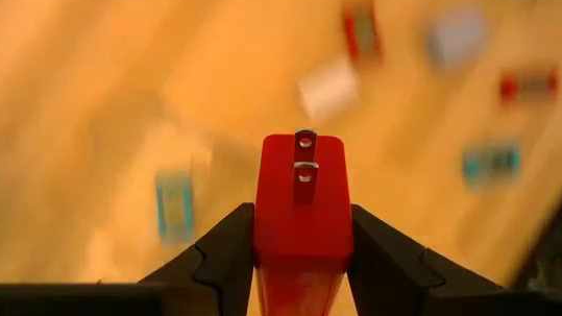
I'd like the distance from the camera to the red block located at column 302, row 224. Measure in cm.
9.2
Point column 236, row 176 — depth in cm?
37.1
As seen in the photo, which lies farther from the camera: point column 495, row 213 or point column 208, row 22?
point column 495, row 213
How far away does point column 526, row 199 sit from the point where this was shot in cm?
43.1
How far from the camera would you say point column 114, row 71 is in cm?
34.6
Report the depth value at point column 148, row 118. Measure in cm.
35.3
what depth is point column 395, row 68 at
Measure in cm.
39.6
